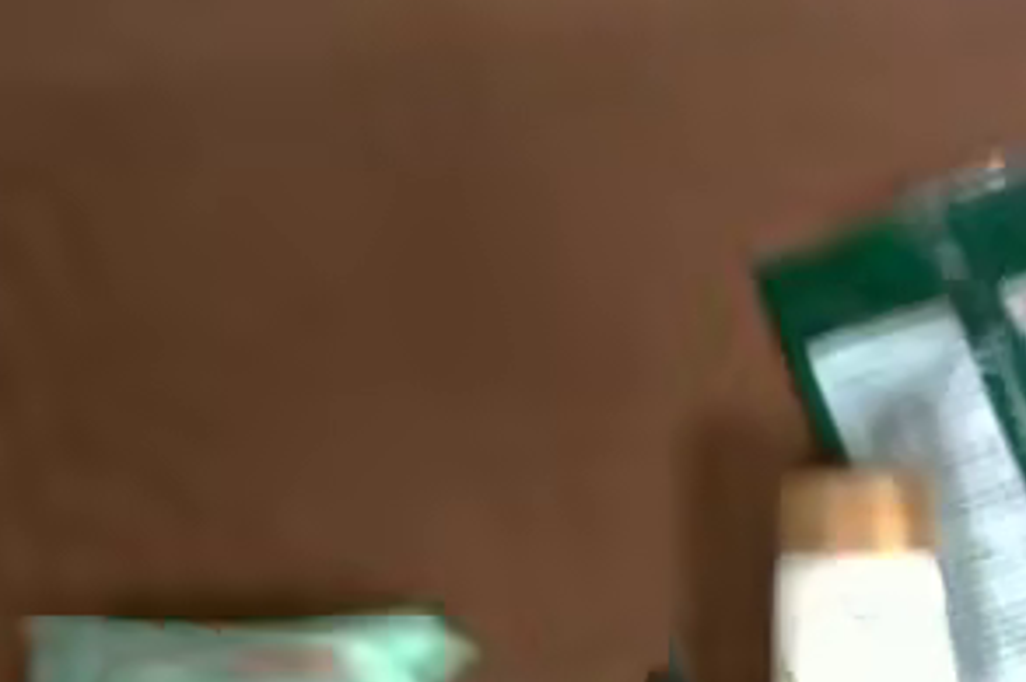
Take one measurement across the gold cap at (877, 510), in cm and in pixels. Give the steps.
Physical size ~ 4.8 cm
Edges: (782, 510), (933, 510)
Apparent size = 933 - 782 = 151 px
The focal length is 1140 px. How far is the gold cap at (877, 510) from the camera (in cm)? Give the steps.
Distance = focal length * physical size / apparent size = 1140 * 4.8 / 151 = 36.2 cm
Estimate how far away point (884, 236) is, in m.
0.423
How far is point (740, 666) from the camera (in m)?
0.387
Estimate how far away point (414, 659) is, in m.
0.384
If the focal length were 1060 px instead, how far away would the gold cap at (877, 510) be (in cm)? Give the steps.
Distance = focal length * physical size / apparent size = 1060 * 4.8 / 151 = 33.7 cm
